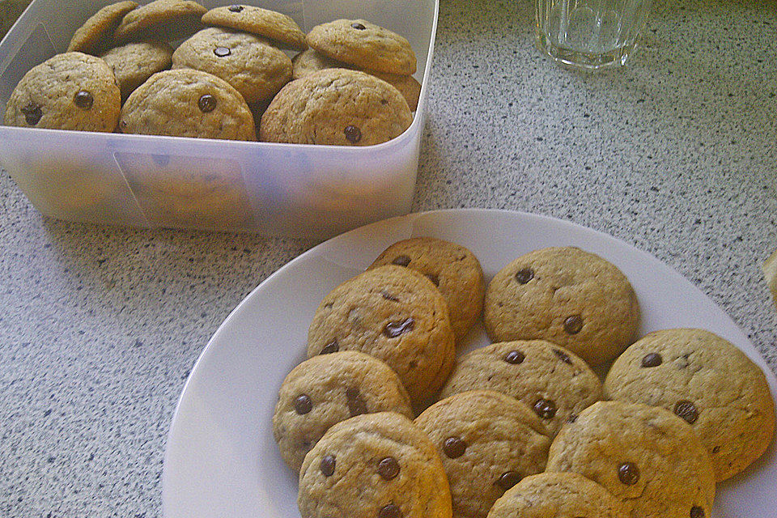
Along the camera's viewing axis, the golden brown cookie near [564, 303] is four hundred sixteen millimetres out.
A string stretched from the golden brown cookie near [564, 303] to the spot at pixel [766, 157] would measure two hundred five millimetres.
Comparing how far the cookie near [530, 379] and the spot at pixel [329, 222] are from the camera, the nearer is the cookie near [530, 379].
